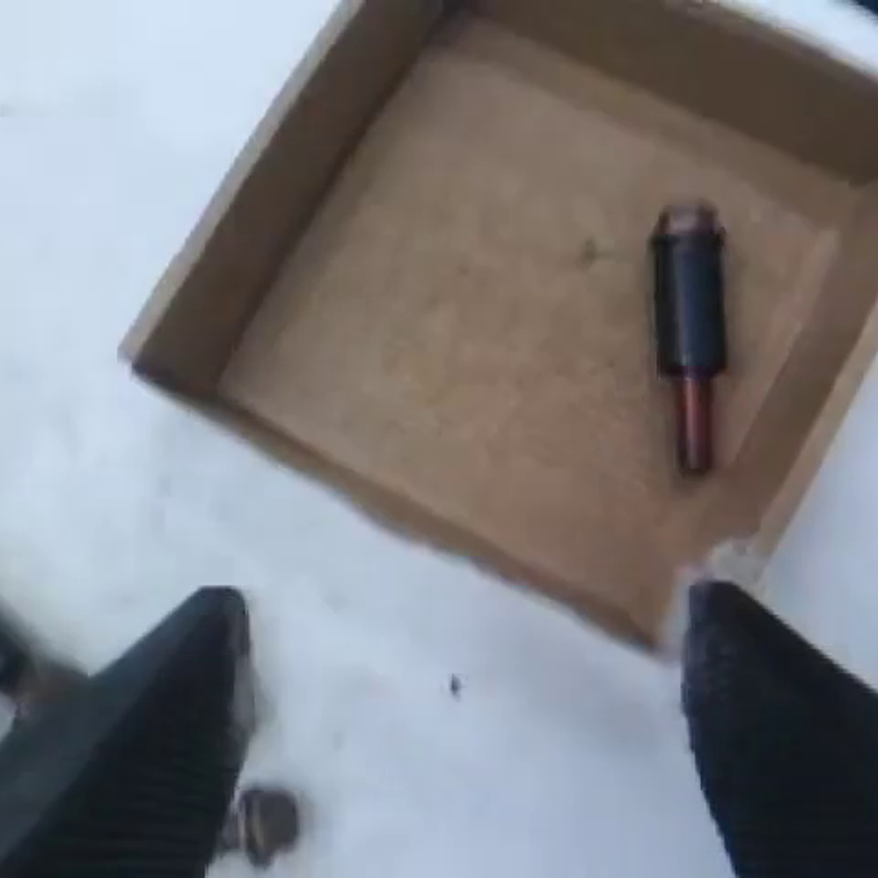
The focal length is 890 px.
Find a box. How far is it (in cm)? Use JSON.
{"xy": [405, 293], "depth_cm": 25.9}
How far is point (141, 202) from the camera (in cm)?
26.7
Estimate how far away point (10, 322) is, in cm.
26.1
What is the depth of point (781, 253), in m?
0.260
